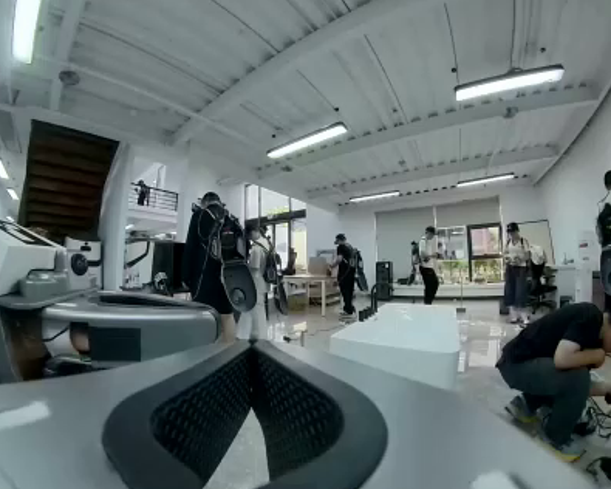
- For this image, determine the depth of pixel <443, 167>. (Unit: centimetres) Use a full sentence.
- Pixel <443, 167> sits 439.5 centimetres from the camera.
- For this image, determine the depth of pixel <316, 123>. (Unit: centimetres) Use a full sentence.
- Pixel <316, 123> sits 299.5 centimetres from the camera.
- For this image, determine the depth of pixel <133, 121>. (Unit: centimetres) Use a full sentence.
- Pixel <133, 121> sits 230.3 centimetres from the camera.
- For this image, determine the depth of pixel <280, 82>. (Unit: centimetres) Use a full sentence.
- Pixel <280, 82> sits 217.8 centimetres from the camera.
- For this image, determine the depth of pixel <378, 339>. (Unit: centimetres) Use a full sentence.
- Pixel <378, 339> sits 138.0 centimetres from the camera.
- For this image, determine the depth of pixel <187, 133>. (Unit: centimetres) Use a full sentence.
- Pixel <187, 133> sits 261.7 centimetres from the camera.
